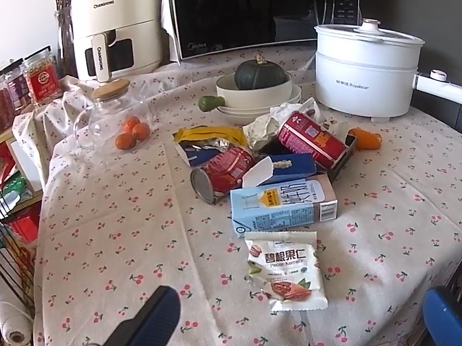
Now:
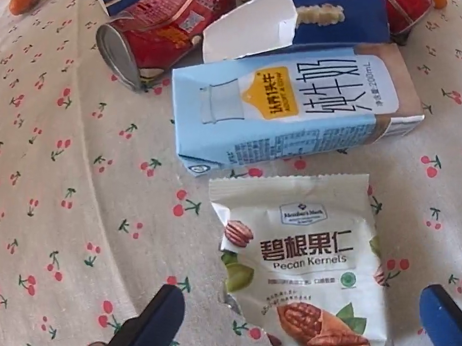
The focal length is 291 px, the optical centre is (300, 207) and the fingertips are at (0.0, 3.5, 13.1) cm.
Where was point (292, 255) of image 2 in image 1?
[278, 260]
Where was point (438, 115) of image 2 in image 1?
[359, 205]
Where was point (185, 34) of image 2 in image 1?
[233, 178]
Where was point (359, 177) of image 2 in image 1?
[311, 233]
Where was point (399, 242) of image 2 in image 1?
[333, 260]
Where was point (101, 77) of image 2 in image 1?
[189, 196]
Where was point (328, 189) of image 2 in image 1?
[296, 237]
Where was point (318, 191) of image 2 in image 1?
[291, 238]
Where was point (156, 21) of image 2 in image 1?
[220, 171]
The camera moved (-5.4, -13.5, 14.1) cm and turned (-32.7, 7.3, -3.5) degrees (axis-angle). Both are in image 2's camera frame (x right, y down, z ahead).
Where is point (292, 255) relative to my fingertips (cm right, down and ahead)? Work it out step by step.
Same point in image 1: (278, 260)
Lens distortion: small
Without the rotation = (278, 260) rotated by (32.7, -7.3, 3.5) degrees = (238, 83)
Disparity in y = 83 - 255 = -172 px
Pixels from centre = 83 - 207 = -124 px
Depth = (focal length · move down - pixels from centre · move ahead) / disparity = (291 · (-13.5) - (-124) · 14.1) / (-172) = (-3928.5 - (-1748.4)) / (-172) = -2180.1 / (-172) = 12.7 cm
Right of the camera = (x - centre x) · depth / focal length = (292 - 300) · 12.7 / 291 = -0.3 cm
Down from the camera = (y - centre y) · depth / focal length = (255 - 207) · 12.7 / 291 = 2.1 cm
From the fingertips = (right, down, depth) - fingertips = (-0.3, 2.1, 12.7) - (0.0, 3.5, 13.1) = (-0.3, -1.4, -0.4) cm
Between the fingers? maybe
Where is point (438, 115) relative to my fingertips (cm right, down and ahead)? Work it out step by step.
Same point in image 1: (359, 205)
Lens distortion: too large to triangulate
Estimated depth ≈ 16.8 cm
Right of the camera ≈ 9.0 cm
Down from the camera ≈ -6.0 cm
From the fingertips = (right, down, depth) - fingertips = (9.0, -6.0, 16.8) - (0.0, 3.5, 13.1) = (9.0, -9.5, 3.7) cm
Between the fingers? no
